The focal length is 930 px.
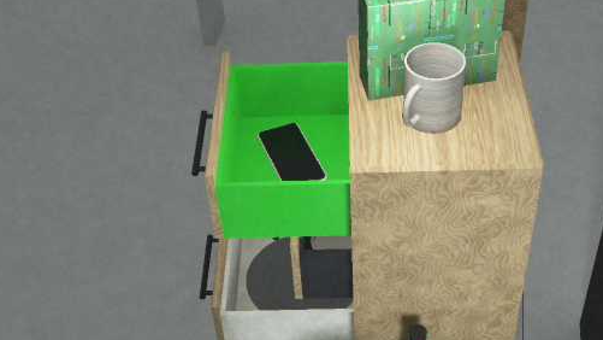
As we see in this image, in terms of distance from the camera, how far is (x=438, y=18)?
1326 mm

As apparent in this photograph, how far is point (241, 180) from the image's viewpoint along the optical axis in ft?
4.969

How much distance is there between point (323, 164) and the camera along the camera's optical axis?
1.530 m

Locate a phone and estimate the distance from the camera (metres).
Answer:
[290,153], 1.541 metres

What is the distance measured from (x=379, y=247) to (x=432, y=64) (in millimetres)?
285

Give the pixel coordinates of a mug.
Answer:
[433, 95]

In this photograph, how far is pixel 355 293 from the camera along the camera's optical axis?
1.487 m

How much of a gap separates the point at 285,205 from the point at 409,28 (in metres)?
0.314

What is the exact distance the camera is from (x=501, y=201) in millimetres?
1334

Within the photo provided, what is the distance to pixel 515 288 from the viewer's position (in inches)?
57.89

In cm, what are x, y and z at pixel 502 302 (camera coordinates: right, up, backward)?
(32.3, -21.2, -149.5)

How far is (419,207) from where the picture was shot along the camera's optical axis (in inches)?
53.00

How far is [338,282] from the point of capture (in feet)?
4.919

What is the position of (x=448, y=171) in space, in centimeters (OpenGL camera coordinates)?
(20.4, -0.3, -129.4)
